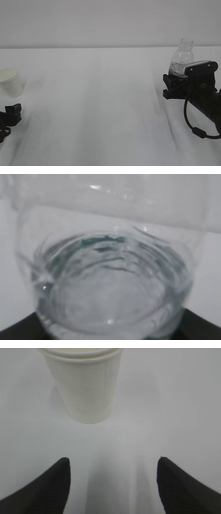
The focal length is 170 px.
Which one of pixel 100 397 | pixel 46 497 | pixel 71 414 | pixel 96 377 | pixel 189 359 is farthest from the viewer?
pixel 189 359

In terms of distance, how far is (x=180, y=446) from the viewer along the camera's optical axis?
0.588 ft

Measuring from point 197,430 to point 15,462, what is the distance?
19.4 cm

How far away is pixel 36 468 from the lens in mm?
161

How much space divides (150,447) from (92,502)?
7.9 centimetres

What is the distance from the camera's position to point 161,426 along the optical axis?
0.196 m

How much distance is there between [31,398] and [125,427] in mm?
127

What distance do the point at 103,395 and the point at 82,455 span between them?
0.207ft

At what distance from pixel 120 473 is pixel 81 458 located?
0.040 meters

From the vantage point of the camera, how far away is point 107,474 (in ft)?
0.521

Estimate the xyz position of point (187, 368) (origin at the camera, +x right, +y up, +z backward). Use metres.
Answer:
(0.122, 0.090, -0.271)

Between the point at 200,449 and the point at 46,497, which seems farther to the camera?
the point at 200,449

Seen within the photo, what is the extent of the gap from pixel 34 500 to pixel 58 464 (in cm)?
3.5

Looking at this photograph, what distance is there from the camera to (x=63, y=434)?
0.187 m

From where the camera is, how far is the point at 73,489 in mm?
150

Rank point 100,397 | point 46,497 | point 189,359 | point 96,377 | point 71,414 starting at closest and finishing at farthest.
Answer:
point 46,497 → point 96,377 → point 100,397 → point 71,414 → point 189,359

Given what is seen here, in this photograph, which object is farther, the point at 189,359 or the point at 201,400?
the point at 189,359

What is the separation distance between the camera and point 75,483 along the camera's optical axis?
153 millimetres

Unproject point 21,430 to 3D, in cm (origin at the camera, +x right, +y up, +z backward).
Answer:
(-9.7, -0.6, -18.8)

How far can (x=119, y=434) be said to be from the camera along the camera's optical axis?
0.617ft

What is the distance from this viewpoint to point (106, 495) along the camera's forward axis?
14.7cm

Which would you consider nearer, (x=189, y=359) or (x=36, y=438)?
(x=36, y=438)

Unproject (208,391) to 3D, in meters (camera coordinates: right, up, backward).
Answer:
(0.136, 0.047, -0.237)
